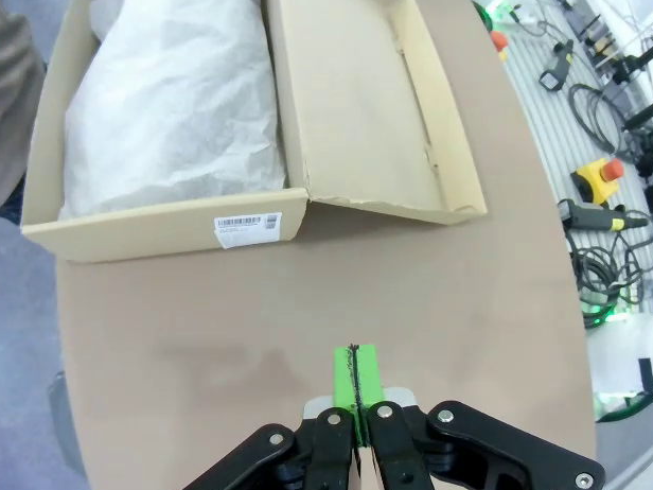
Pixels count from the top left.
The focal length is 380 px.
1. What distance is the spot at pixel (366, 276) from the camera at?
37.6 centimeters
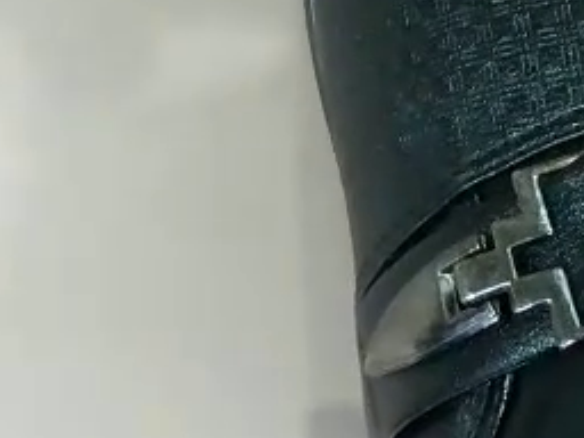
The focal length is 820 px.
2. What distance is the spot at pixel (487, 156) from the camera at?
10.8 centimeters
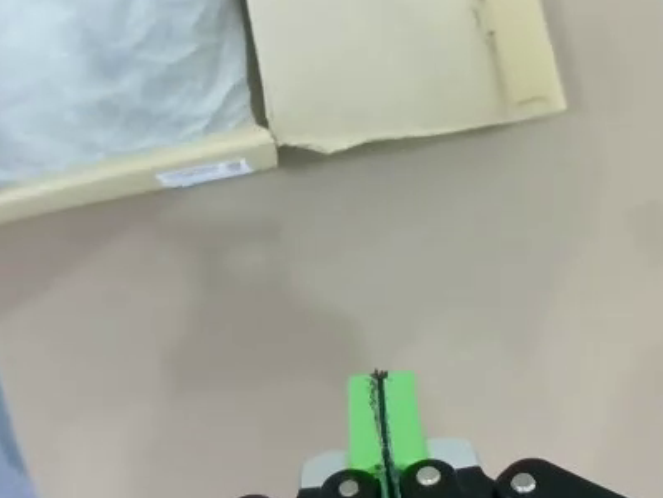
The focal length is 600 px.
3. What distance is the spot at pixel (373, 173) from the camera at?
42.1 centimeters
